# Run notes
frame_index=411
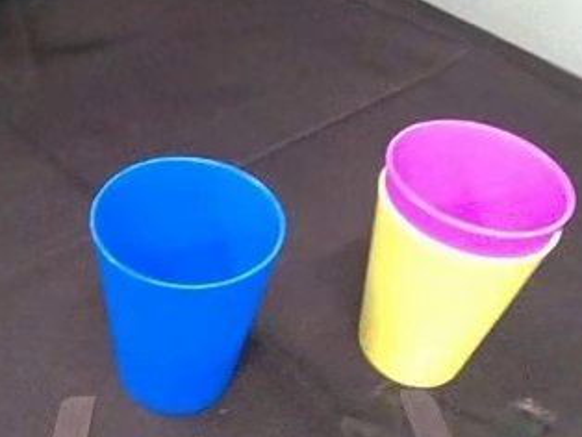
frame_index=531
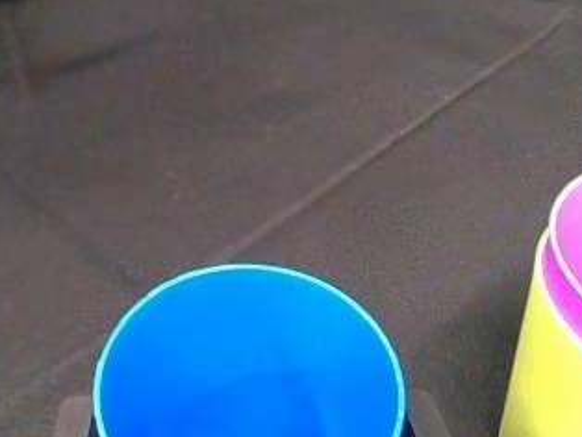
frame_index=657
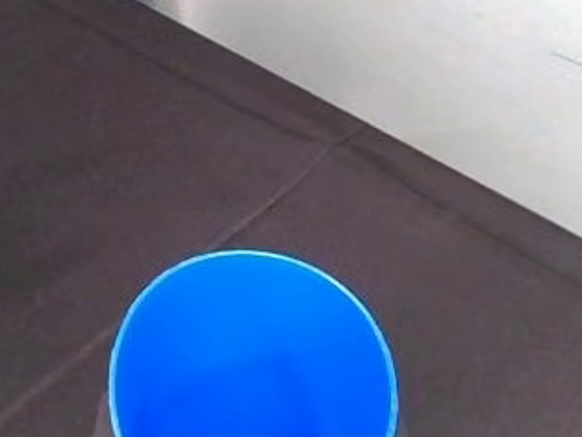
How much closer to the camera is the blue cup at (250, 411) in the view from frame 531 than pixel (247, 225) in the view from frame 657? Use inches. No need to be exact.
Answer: 9 inches
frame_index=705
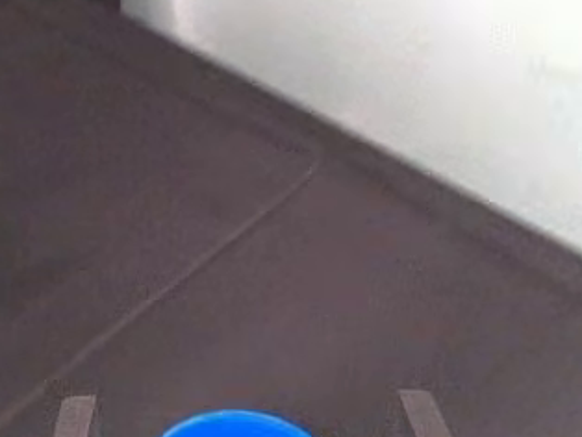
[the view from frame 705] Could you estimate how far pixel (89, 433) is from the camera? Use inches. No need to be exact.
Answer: 6 inches
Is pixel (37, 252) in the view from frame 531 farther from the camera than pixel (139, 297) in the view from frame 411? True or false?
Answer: true
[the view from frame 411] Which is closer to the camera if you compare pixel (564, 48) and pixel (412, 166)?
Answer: pixel (412, 166)
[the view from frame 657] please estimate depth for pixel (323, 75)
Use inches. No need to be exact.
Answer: 35 inches
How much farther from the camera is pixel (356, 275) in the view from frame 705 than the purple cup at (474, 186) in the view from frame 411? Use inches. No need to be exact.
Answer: 5 inches
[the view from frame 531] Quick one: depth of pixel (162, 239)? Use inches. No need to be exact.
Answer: 11 inches
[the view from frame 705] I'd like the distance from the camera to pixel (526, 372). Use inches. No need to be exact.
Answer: 15 inches
